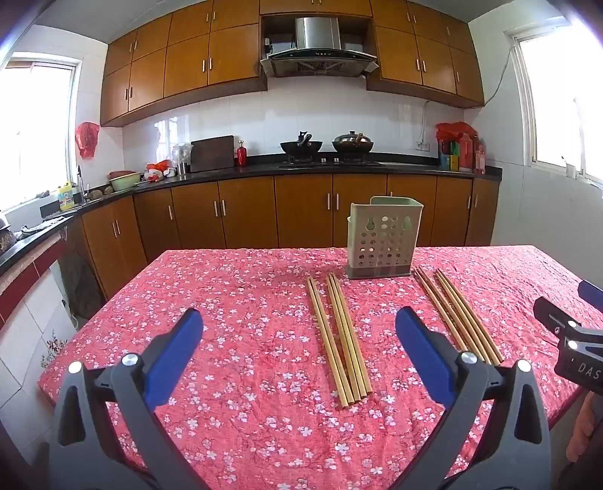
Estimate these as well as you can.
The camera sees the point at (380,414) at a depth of 17.9 centimetres.
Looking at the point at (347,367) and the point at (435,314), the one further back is the point at (435,314).
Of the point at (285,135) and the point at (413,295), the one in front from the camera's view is the point at (413,295).
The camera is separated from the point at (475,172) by 150.7 centimetres.
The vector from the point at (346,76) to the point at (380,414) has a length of 228.9 centimetres.
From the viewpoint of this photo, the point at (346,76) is 166.4 centimetres away.
